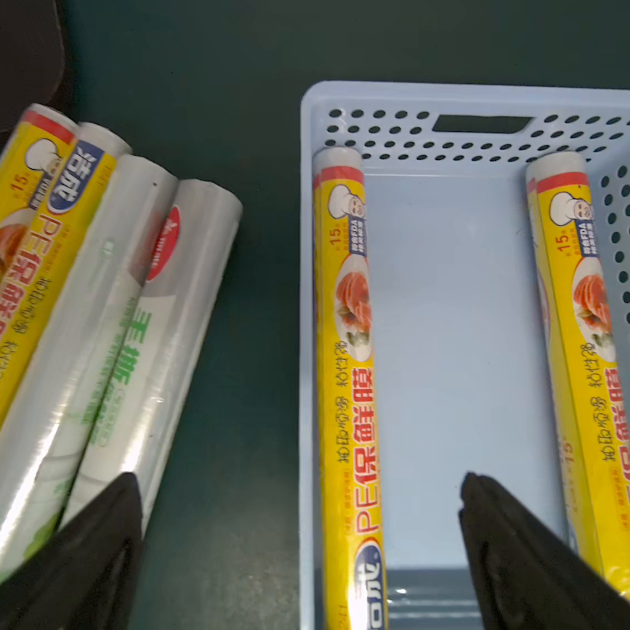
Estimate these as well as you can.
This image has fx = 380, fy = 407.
If this photo were flipped top-to-bottom, would the yellow-labelled cylindrical plastic-wrap roll @ column 607, row 540 appear to the right or left of the slim white cylindrical plastic-wrap roll @ column 142, row 405? Return JSON.
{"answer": "right"}
If x-coordinates increased from the right edge toward the left edge, would the yellow-labelled cylindrical plastic-wrap roll @ column 607, row 540 have a lower x-coordinate than the slim white cylindrical plastic-wrap roll @ column 142, row 405? Return JSON.
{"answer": "yes"}
Compared with the spot now at the image centre, does the basket @ column 447, row 142 slip out of the picture later or earlier when the camera turns right? Return JSON.
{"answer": "later"}
If you convert top-origin pixel y to y-up coordinates using y' = height - y, which has the smaller y', the yellow-labelled cylindrical plastic-wrap roll @ column 607, row 540 or the slim white cylindrical plastic-wrap roll @ column 142, row 405? Return JSON.
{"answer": "the yellow-labelled cylindrical plastic-wrap roll"}
If something struck the basket @ column 447, row 142 on its right as seen in the photo, would the basket @ column 447, row 142 move toward the middle or the edge of the frame? Return JSON.
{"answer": "the middle"}
